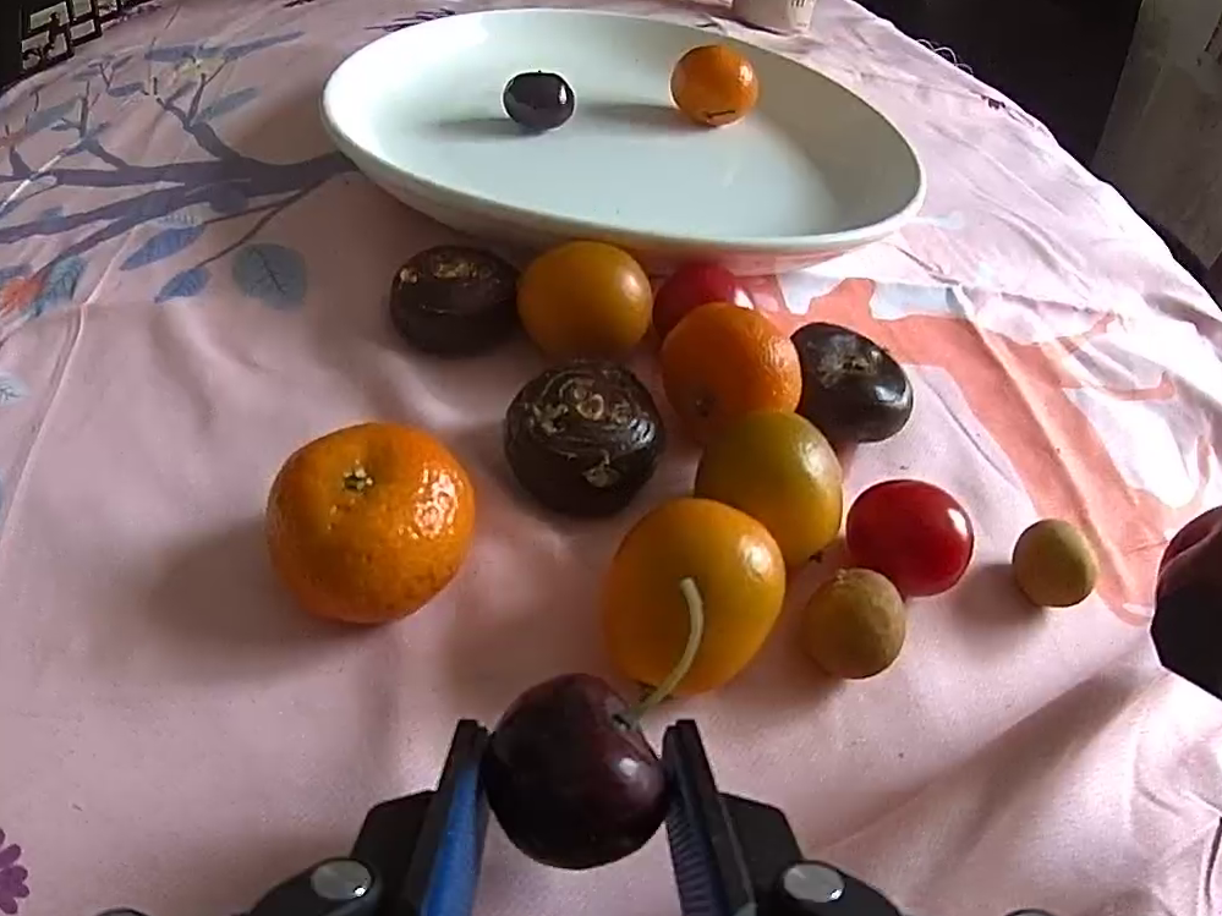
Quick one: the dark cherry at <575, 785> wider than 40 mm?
No.
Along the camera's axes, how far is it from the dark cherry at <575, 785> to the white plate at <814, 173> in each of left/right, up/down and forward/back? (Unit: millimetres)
Right by 109 mm, up by 203 mm, forward by 199 mm.
